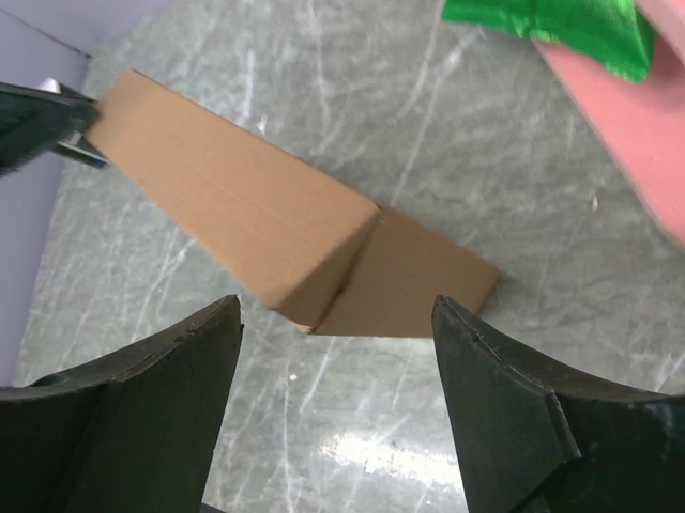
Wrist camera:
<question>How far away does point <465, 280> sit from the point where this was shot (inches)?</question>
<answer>Around 10.7 inches.</answer>
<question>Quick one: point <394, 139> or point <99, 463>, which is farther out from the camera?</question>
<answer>Point <394, 139>.</answer>
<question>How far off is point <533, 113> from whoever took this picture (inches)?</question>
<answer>Around 13.1 inches.</answer>
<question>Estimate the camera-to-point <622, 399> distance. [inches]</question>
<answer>Around 2.3 inches.</answer>
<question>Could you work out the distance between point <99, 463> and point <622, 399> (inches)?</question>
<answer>Around 3.2 inches.</answer>
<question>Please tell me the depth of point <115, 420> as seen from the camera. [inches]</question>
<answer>Around 2.8 inches.</answer>
